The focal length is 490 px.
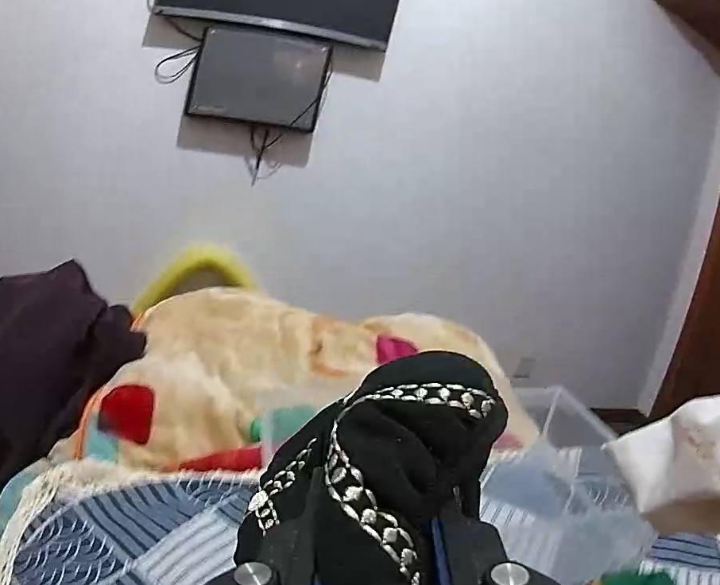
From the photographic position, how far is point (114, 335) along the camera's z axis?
2.140ft

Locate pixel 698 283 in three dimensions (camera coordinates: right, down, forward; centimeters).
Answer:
(166.0, -10.2, 199.6)

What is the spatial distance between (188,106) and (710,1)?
2077 mm

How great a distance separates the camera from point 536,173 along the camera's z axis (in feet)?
5.655

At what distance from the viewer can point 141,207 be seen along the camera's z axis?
4.648 ft

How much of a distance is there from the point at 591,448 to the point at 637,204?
192.9 cm

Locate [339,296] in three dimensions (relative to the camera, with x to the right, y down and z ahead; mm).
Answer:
(-69, 14, 1669)

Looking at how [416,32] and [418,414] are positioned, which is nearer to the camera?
[418,414]

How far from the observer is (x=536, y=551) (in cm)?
23.1

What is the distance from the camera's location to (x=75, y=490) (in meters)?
0.297

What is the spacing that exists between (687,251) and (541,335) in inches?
37.97

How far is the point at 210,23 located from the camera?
49.80 inches

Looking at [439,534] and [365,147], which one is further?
[365,147]

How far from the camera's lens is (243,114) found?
1352 millimetres

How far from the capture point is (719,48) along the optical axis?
1.757 metres

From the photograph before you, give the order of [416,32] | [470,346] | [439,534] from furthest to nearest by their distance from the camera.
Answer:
[416,32], [470,346], [439,534]

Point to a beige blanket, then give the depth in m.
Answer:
[256,354], 0.749 m

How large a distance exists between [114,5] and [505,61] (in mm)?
1325
